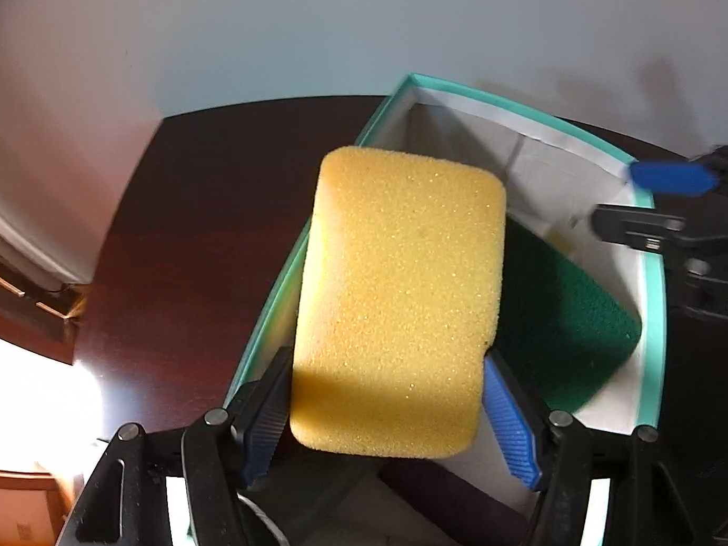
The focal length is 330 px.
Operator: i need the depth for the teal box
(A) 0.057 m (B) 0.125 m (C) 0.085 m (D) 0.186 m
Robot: B
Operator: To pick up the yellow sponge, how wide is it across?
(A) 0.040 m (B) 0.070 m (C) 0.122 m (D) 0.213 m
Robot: B
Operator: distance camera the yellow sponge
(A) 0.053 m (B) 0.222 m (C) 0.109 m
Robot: C
